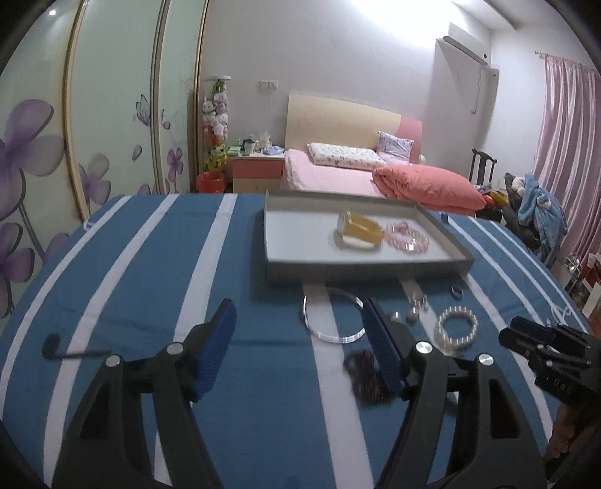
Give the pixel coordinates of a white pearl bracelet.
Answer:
(456, 327)

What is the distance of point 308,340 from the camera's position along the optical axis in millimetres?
204

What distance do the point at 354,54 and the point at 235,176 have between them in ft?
5.601

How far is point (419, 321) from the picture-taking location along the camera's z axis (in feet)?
0.760

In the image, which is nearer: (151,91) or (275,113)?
(151,91)

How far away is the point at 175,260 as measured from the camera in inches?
10.76

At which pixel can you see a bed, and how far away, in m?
(338, 177), 1.604 m

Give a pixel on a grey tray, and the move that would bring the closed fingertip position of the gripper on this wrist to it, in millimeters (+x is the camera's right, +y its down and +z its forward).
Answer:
(361, 270), offset (72, -6, 132)

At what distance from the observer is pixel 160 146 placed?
3.911ft

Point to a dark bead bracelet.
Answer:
(366, 376)

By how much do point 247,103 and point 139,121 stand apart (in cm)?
118.4

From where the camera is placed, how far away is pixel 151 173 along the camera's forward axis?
1.205 metres

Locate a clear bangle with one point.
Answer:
(332, 318)

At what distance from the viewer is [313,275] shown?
0.848 feet

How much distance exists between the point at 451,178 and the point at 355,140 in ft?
3.729

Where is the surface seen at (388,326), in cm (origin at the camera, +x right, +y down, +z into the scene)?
(3.7, 3.4, 8.7)

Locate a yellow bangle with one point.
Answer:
(360, 226)

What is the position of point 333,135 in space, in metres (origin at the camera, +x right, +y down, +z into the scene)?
(0.332, -1.071, 2.052)

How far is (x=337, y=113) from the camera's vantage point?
1946 millimetres

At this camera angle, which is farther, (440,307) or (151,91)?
(151,91)

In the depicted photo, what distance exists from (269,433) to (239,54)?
2442 millimetres

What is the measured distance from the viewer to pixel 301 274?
10.05 inches

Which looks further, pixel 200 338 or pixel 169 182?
pixel 169 182
